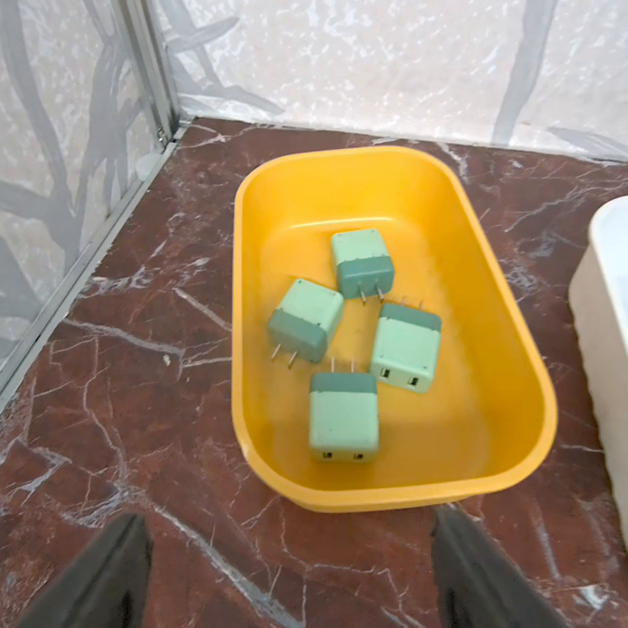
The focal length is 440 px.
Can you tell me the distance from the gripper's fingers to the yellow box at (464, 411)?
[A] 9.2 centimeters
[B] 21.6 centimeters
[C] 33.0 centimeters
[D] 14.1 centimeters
B
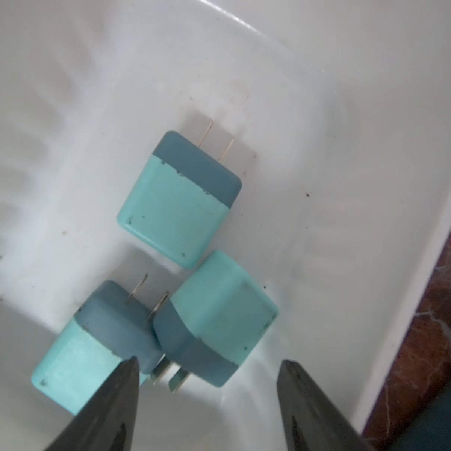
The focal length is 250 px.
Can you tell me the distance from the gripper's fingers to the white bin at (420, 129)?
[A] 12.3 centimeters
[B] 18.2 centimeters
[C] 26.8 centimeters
A
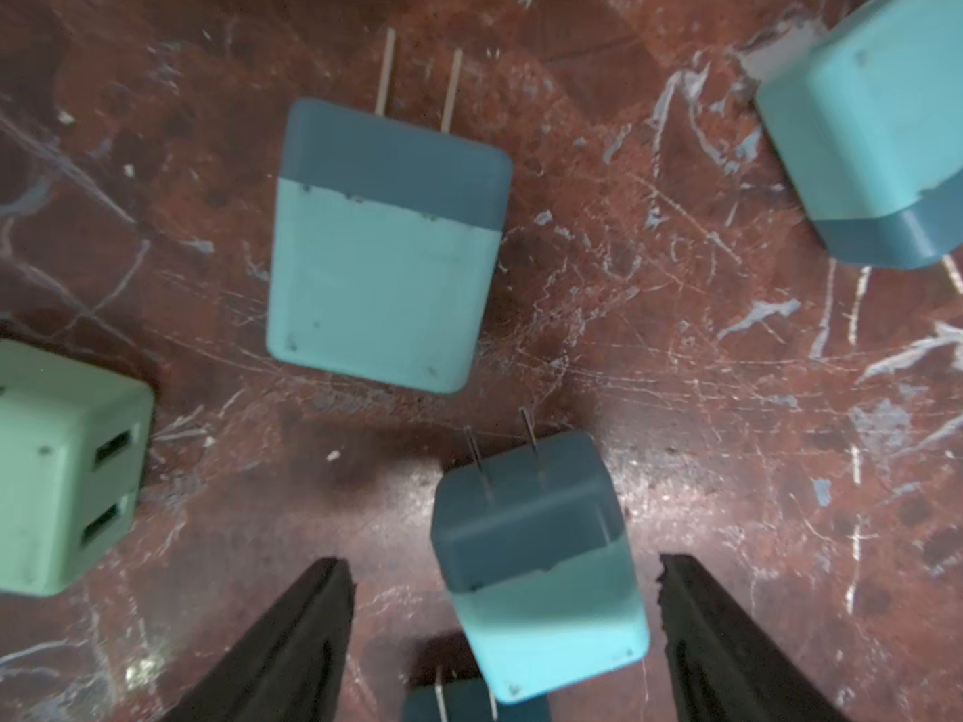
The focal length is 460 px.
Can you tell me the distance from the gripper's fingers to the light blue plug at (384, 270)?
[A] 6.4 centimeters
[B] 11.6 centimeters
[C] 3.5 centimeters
A
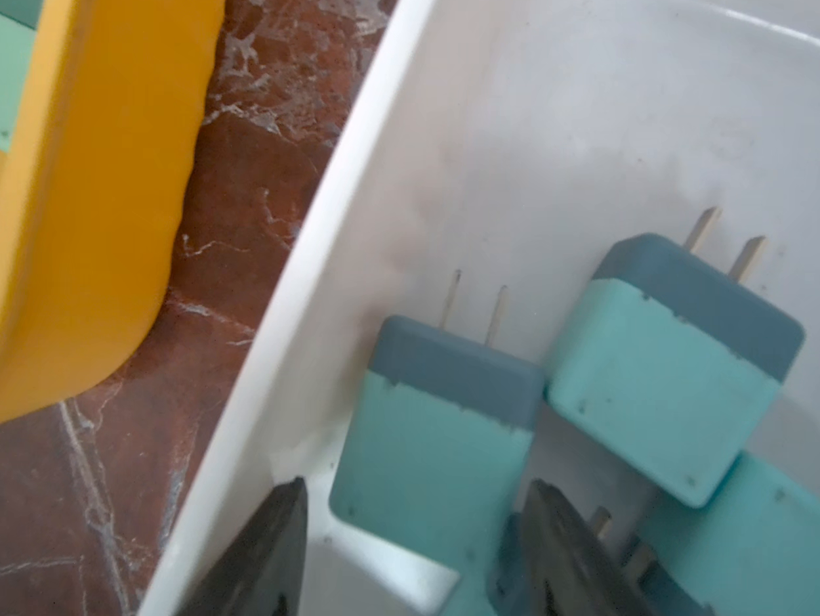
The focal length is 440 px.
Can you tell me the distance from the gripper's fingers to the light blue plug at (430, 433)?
1.4 centimeters
